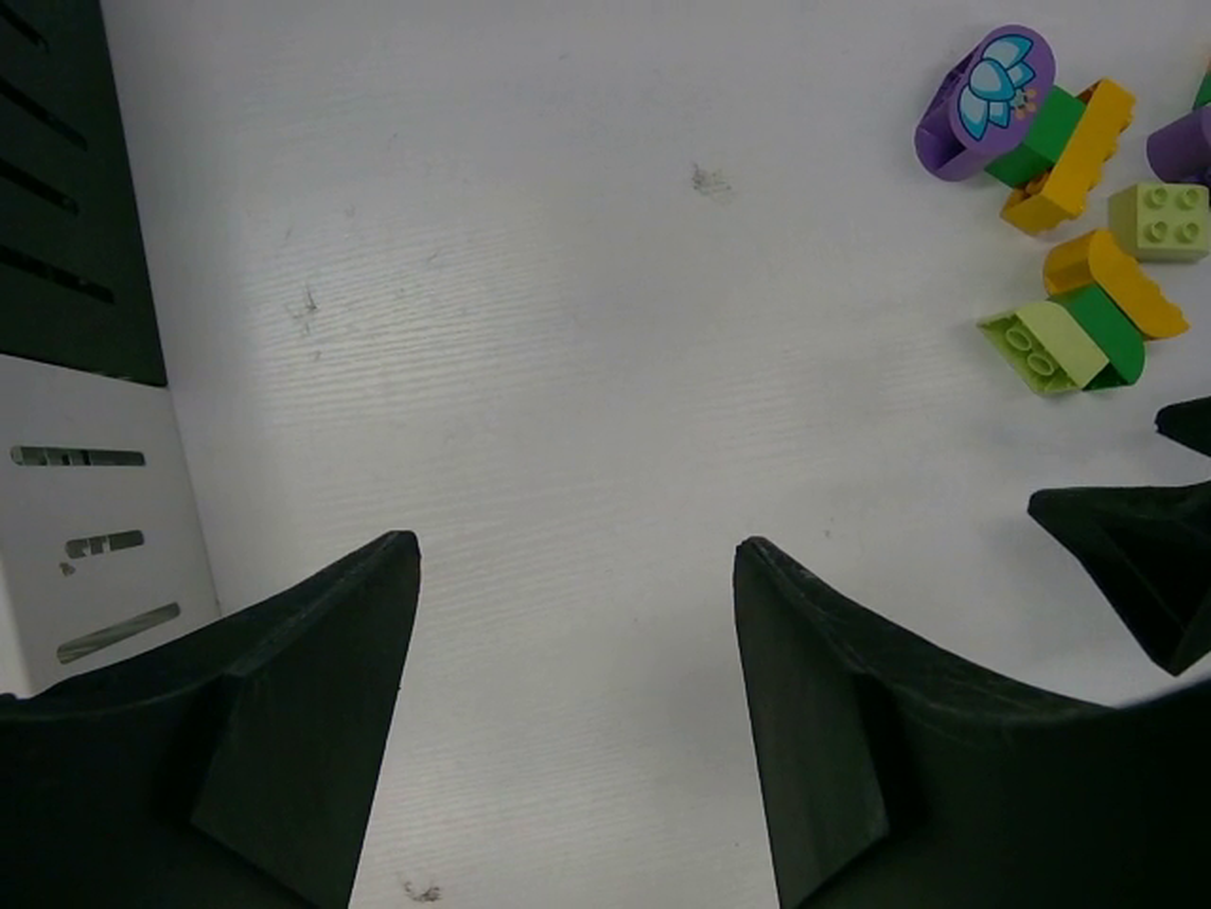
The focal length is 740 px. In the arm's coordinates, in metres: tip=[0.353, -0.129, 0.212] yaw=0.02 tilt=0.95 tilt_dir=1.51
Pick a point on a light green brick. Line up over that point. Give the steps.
Light green brick: pixel (1158, 218)
Spot straight below the gripper: (540, 527)
Gap right in the image ≈ 0.290 m
Gap up in the image ≈ 0.146 m
Image right, in the arm's axes = (cos(yaw), sin(yaw)) = (cos(0.02), sin(0.02)) = (1.000, 0.020)
Image up, in the arm's axes = (-sin(yaw), cos(yaw)) = (-0.020, 1.000)
Move = gap right × image right + gap up × image up = 0.290 × (1.000, 0.020) + 0.146 × (-0.020, 1.000) = (0.287, 0.152) m
Target = tip + move = (0.353, -0.129) + (0.287, 0.152) = (0.640, 0.023) m
Distance to move = √(0.287² + 0.152²) = 0.325 m
Lined up to begin with (within 0.02 m)? 0.325 ≥ 0.02, so no
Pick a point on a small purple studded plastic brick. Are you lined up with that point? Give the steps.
Small purple studded plastic brick: pixel (977, 118)
Spot straight below the gripper: (540, 527)
Gap right in the image ≈ 0.191 m
Gap up in the image ≈ 0.182 m
Image right, in the arm's axes = (cos(yaw), sin(yaw)) = (cos(0.02), sin(0.02)) = (1.000, 0.020)
Image up, in the arm's axes = (-sin(yaw), cos(yaw)) = (-0.020, 1.000)
Move = gap right × image right + gap up × image up = 0.191 × (1.000, 0.020) + 0.182 × (-0.020, 1.000) = (0.187, 0.186) m
Target = tip + move = (0.353, -0.129) + (0.187, 0.186) = (0.540, 0.057) m
Distance to move = √(0.187² + 0.186²) = 0.264 m
Lined up (within 0.02 m)? 0.264 ≥ 0.02, so no
